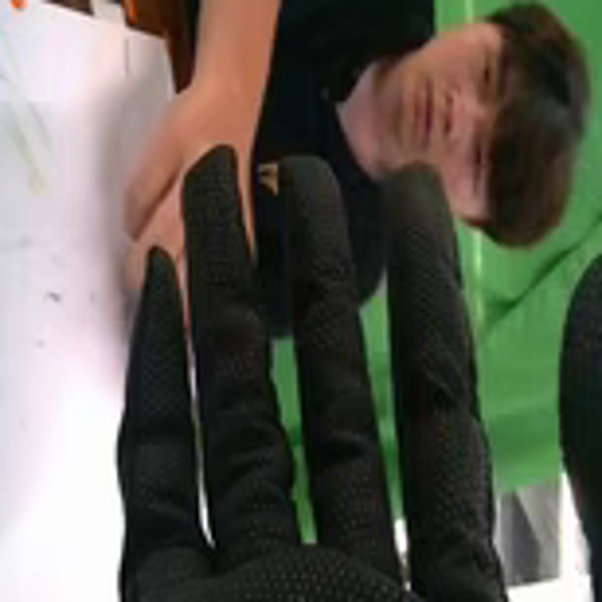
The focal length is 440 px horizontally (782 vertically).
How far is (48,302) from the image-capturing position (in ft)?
0.73

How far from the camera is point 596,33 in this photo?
1.28 meters

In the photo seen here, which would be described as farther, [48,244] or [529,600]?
[529,600]

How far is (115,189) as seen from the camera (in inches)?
11.51

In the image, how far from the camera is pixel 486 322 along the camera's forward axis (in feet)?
4.51

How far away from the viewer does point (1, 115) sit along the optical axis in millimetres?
204

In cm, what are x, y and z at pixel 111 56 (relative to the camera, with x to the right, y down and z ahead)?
(-12.5, -9.0, 29.9)

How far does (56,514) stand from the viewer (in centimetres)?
21.8

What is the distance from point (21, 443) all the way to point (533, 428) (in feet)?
4.84

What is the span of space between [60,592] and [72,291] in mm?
88

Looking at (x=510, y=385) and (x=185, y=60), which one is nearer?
(x=185, y=60)

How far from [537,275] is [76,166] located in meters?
1.39

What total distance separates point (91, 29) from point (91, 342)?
110 millimetres

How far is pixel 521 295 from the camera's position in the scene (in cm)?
135.4

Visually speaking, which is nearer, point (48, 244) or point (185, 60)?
point (48, 244)

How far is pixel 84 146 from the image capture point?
26.3 cm

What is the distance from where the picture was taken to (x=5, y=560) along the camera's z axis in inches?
7.34

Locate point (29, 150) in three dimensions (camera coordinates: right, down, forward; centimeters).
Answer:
(-13.2, -4.1, 21.9)

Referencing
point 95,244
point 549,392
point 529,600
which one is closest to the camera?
point 95,244

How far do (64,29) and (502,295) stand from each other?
1.35 m

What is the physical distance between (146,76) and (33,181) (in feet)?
0.47

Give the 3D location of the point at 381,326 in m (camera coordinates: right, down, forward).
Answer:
(0.251, 0.046, 1.378)

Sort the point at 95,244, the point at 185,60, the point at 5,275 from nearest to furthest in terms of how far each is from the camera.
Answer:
the point at 5,275, the point at 95,244, the point at 185,60
